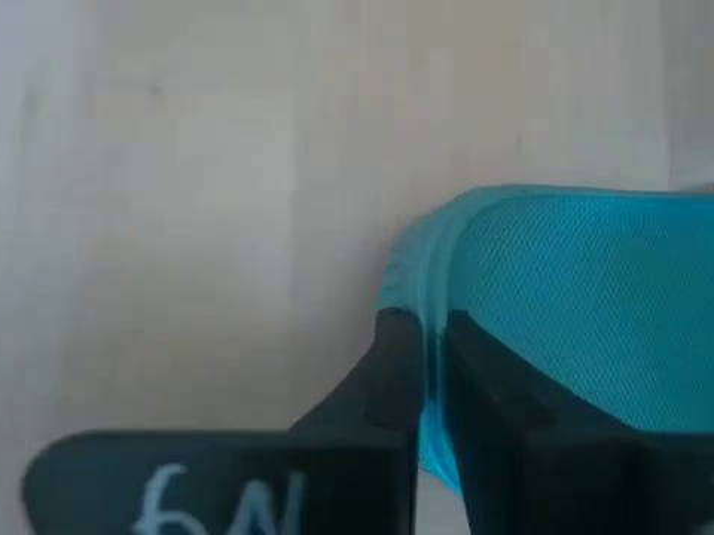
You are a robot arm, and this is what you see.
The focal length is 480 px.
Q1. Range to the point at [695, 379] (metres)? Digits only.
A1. 0.140

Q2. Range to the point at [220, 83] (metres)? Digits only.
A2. 0.121

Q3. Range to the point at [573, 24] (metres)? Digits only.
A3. 0.165

